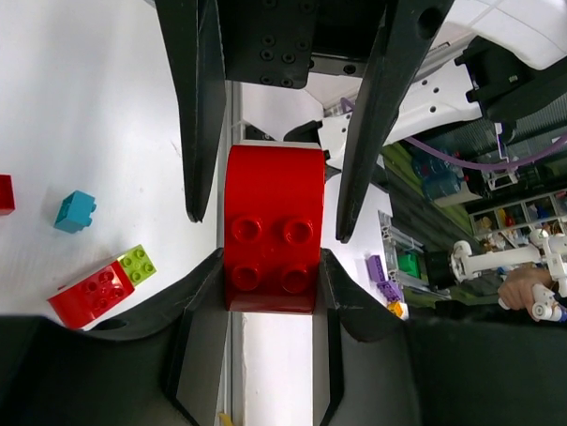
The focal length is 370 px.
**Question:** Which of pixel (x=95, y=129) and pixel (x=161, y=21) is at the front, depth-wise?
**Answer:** pixel (x=161, y=21)

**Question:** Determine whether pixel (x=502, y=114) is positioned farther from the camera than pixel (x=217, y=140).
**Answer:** yes

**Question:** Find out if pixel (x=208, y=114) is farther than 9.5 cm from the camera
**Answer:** yes

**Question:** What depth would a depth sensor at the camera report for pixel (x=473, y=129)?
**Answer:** approximately 407.2 cm

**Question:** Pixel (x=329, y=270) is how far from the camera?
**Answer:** approximately 11.6 cm

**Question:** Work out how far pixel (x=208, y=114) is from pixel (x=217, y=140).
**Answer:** approximately 2.2 cm

